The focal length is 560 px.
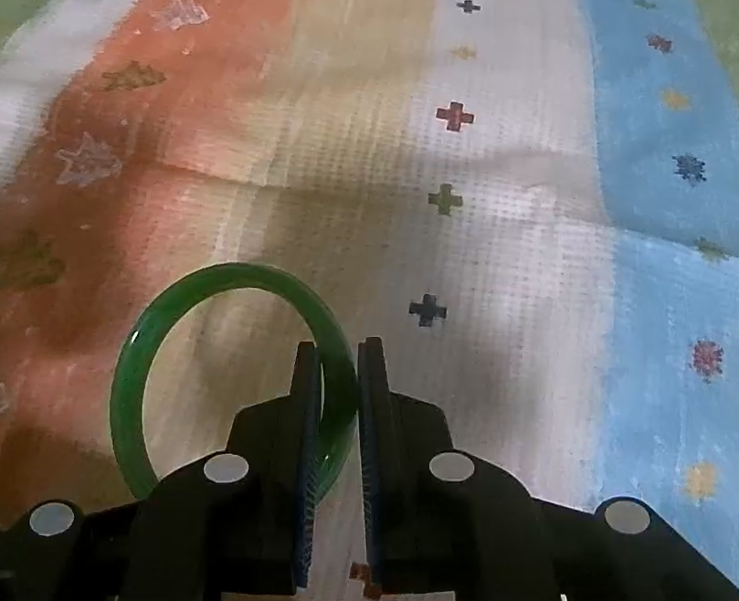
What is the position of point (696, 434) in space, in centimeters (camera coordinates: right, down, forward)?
(14.8, 6.5, 22.1)

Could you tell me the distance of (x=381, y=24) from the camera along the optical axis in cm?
32.4

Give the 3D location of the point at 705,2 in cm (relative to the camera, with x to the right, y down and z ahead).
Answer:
(29.5, -24.4, 36.9)

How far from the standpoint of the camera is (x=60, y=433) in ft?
0.68

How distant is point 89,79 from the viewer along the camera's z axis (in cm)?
29.2

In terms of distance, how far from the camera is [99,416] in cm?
21.4

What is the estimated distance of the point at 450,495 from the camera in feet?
0.26

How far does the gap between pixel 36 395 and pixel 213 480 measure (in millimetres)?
180

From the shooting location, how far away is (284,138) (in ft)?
0.92

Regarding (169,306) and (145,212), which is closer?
(169,306)

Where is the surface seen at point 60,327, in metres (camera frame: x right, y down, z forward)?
(-0.139, 0.016, 0.228)

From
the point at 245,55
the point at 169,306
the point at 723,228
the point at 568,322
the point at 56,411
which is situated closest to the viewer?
the point at 169,306

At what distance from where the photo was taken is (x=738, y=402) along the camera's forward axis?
22.7cm

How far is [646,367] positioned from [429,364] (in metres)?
0.10

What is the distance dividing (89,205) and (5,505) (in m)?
0.15

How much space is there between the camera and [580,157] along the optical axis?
0.28 m

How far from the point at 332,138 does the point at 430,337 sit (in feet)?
0.38

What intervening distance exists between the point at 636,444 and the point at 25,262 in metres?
0.29

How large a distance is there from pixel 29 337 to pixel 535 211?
9.70 inches

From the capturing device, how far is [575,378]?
23.1 cm

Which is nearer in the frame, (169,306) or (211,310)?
(169,306)

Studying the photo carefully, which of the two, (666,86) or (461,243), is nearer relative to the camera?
(461,243)

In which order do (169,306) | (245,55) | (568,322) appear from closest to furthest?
(169,306), (568,322), (245,55)
